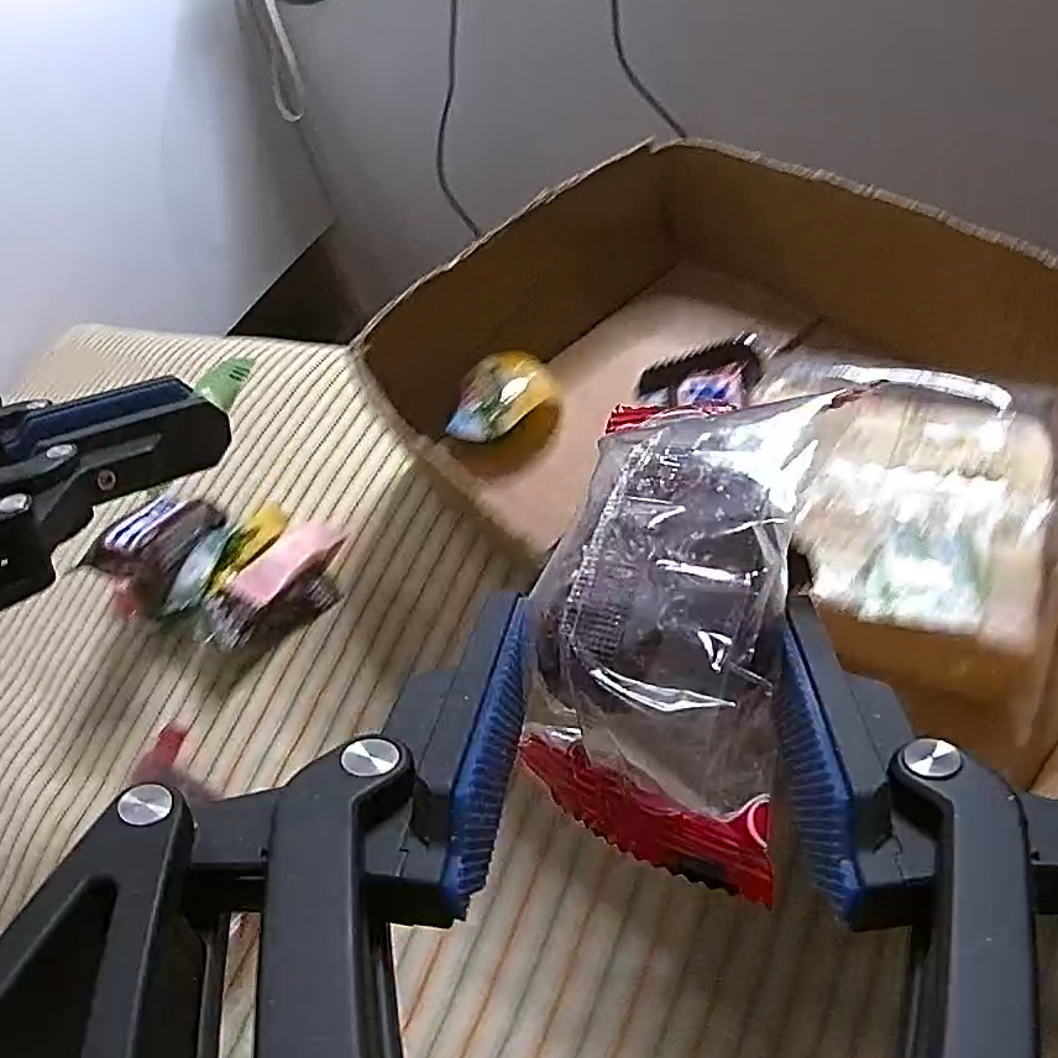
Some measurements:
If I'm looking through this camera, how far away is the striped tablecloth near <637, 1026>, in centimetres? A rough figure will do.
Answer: ~14 cm.
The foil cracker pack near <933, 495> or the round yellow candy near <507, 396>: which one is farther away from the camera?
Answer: The round yellow candy.
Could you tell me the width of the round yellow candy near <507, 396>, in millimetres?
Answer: ~44 mm.
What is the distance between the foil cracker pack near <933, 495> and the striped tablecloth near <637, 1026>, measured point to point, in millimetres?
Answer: ~157 mm.
